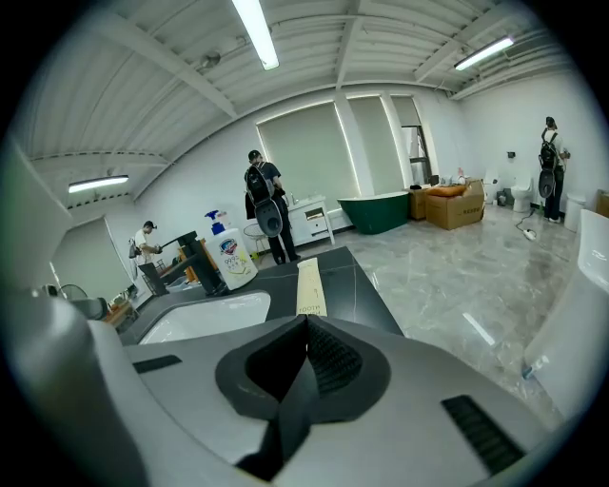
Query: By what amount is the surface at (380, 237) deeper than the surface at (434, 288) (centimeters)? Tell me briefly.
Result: Just about 117 cm.
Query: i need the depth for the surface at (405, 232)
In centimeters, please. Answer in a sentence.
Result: The depth is 195 cm.
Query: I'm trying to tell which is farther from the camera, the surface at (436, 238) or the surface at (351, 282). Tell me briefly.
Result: The surface at (436, 238), by depth.
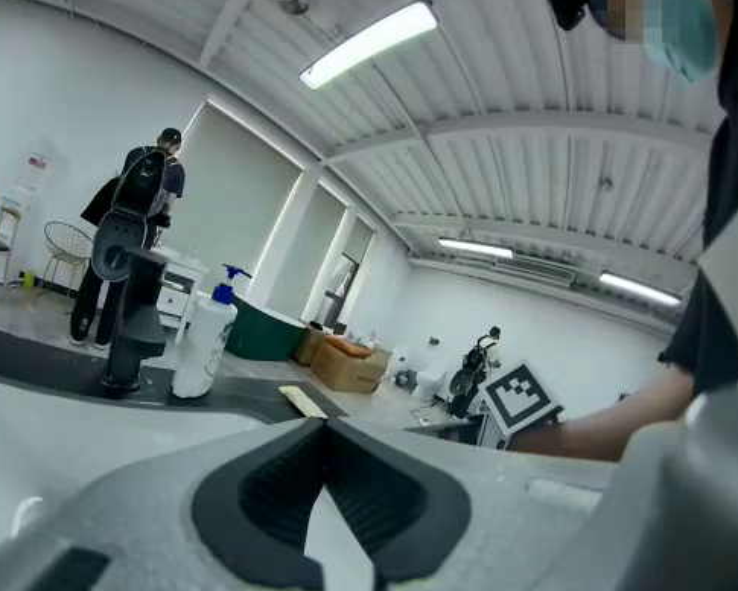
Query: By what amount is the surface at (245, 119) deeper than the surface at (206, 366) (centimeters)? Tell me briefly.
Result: Just about 190 cm.
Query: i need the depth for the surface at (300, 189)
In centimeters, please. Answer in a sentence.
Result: The depth is 304 cm.
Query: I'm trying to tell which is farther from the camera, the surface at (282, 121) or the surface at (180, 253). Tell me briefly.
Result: The surface at (282, 121), by depth.
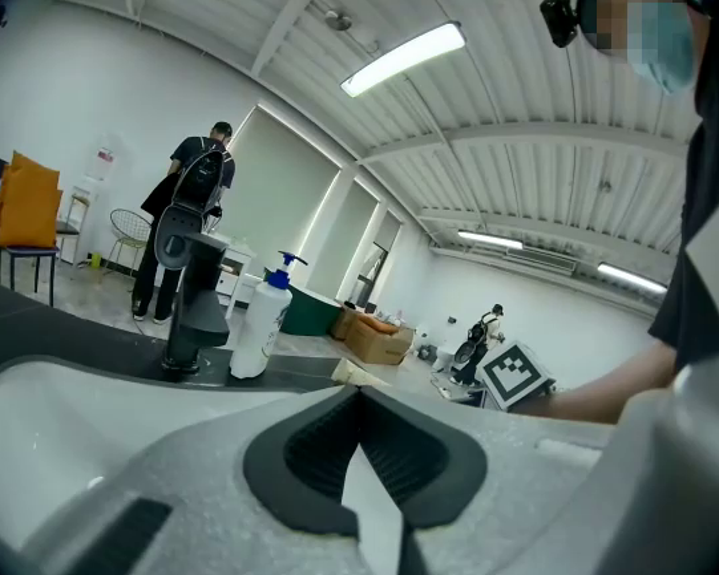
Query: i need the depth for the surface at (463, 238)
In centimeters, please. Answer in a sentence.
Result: The depth is 428 cm.
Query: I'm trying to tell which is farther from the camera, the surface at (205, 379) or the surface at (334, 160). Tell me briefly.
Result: The surface at (334, 160), by depth.
